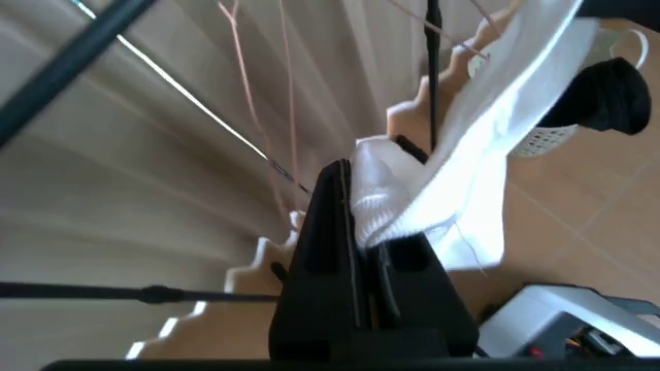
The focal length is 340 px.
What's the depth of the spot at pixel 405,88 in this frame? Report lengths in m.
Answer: 1.256 meters, roughly.
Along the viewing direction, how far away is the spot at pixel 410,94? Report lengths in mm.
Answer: Its depth is about 1325 millimeters.
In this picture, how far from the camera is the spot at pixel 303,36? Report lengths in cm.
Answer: Roughly 74.7 centimeters.
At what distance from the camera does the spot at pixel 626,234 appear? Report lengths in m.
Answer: 1.069 meters, roughly.
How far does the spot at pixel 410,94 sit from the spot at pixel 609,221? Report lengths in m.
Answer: Straight line: 0.807 meters.
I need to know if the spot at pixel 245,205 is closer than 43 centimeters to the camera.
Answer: nope
